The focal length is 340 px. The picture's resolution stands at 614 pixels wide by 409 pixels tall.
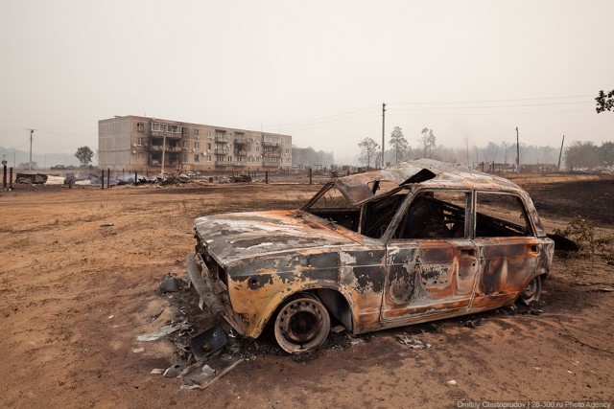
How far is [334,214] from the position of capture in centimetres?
513

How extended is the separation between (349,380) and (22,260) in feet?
21.1

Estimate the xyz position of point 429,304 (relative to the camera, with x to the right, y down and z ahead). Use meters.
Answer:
(1.26, 1.02, 3.51)

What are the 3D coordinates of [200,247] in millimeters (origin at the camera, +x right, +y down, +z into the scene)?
(-1245, 502, 3984)

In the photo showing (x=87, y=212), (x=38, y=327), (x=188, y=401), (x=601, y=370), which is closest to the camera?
(x=188, y=401)

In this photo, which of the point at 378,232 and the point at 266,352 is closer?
the point at 266,352

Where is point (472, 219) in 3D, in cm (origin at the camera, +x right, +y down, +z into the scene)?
(184, 17, 381)

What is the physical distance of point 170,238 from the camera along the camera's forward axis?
311 inches

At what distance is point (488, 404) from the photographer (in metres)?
2.54

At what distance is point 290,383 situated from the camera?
2.75 m

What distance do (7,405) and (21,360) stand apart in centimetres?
69

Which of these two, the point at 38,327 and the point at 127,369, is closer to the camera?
the point at 127,369

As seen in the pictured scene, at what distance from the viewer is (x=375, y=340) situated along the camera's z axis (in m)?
3.44

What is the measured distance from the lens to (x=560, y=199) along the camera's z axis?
1703cm

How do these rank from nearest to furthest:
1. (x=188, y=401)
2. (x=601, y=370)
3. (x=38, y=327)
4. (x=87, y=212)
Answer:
(x=188, y=401), (x=601, y=370), (x=38, y=327), (x=87, y=212)

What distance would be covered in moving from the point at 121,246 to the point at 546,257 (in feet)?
24.6

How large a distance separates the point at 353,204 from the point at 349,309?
3.88 ft

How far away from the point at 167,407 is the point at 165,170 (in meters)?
60.6

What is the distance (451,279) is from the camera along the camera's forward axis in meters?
3.57

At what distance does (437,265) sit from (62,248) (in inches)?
285

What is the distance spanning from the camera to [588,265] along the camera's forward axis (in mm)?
6453

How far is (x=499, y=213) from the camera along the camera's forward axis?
42.6 feet

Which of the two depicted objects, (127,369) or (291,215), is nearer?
(127,369)
